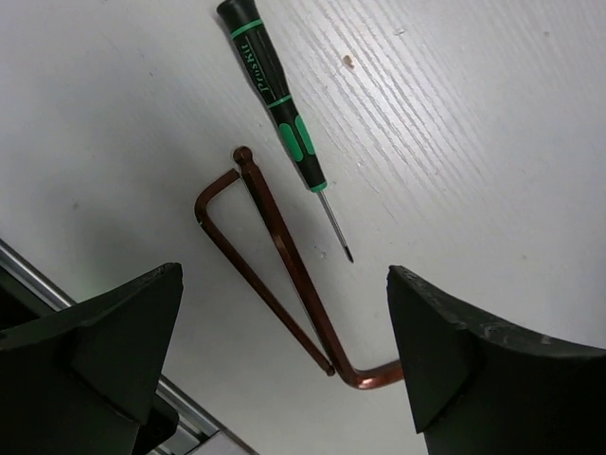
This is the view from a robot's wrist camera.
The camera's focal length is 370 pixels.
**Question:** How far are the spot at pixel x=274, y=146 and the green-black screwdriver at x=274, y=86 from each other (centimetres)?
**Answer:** ~3.2 centimetres

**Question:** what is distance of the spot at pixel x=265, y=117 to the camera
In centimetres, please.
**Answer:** ~19.3 centimetres

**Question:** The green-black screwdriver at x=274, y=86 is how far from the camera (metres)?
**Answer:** ~0.176 metres

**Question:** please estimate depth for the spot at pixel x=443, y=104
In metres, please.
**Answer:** ~0.195 metres

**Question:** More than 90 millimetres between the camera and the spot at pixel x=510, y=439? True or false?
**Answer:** False

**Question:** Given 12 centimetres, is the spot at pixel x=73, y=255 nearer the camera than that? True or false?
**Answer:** False

